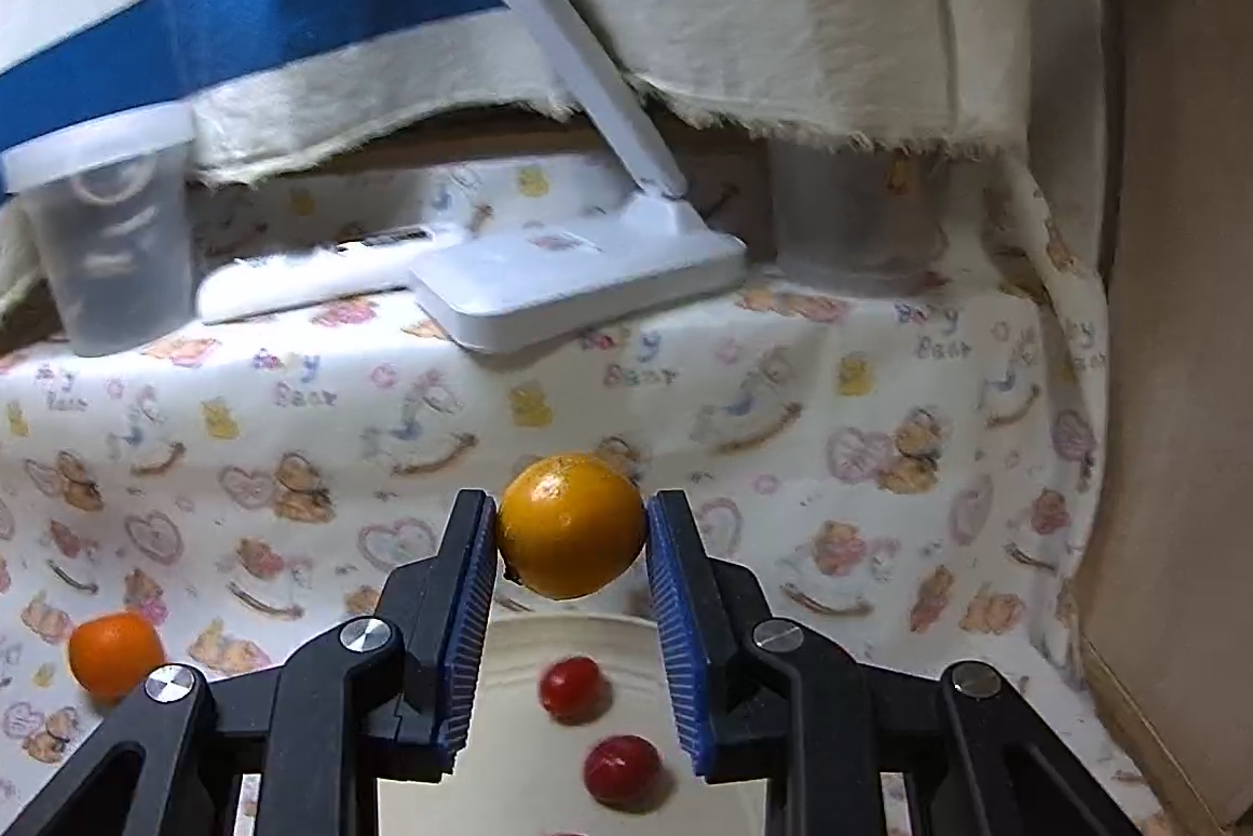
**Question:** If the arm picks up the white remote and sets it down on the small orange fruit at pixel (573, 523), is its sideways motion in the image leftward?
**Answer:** no

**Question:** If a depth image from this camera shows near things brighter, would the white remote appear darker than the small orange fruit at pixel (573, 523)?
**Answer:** yes

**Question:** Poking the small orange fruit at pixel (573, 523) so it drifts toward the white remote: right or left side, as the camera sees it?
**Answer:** right

